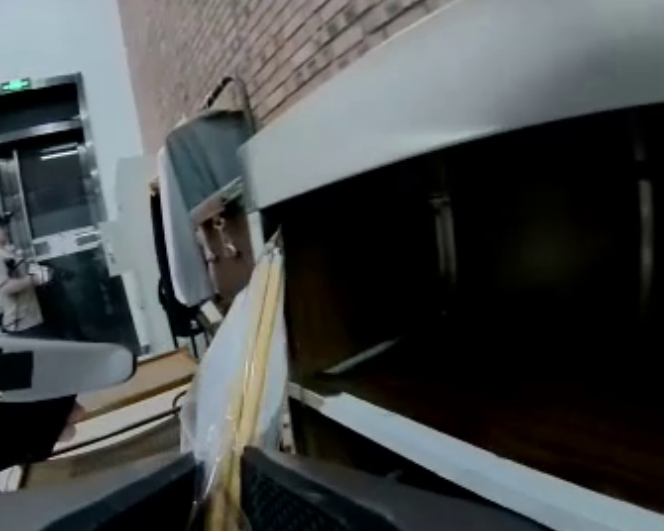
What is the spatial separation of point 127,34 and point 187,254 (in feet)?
11.332

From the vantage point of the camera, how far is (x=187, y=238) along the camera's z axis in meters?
0.741

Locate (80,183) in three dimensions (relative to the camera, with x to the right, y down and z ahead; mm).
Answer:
(-2577, -999, 2429)

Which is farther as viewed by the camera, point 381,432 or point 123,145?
point 123,145

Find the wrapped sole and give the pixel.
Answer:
(234,399)

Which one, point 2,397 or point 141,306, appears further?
point 141,306

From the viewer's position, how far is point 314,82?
0.917m

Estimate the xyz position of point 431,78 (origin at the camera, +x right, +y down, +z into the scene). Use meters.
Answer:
(0.065, -0.112, 0.177)

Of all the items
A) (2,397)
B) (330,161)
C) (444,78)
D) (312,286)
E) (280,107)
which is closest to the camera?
(2,397)

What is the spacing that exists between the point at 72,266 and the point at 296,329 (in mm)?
3244

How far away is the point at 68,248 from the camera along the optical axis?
231.8cm

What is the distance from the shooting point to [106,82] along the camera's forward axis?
2475mm

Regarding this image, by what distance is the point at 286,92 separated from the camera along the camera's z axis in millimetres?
1017

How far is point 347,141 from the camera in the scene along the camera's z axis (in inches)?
9.24

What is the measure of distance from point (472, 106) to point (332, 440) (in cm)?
41.2

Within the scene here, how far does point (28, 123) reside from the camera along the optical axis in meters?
1.995

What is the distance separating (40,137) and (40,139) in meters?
0.054

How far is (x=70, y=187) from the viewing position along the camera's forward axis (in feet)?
7.722
